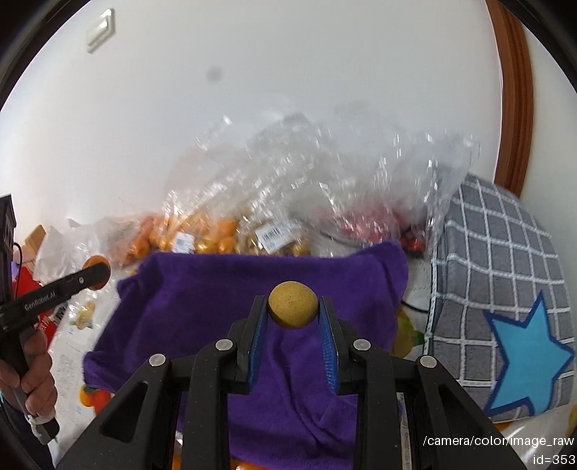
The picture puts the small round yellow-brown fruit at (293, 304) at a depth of 11.2 cm.
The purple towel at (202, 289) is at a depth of 28.0 cm.
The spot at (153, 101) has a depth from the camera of 28.8 cm.
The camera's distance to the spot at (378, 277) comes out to 21.6 cm.
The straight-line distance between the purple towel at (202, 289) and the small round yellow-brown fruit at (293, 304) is 21.1 cm.
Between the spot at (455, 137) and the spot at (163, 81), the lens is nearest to the spot at (455, 137).
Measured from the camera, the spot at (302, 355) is 19.3 cm away.
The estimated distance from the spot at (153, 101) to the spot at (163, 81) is 4.4 cm.
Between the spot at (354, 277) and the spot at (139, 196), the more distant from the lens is the spot at (139, 196).
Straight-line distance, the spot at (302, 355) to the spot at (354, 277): 10.0 cm.
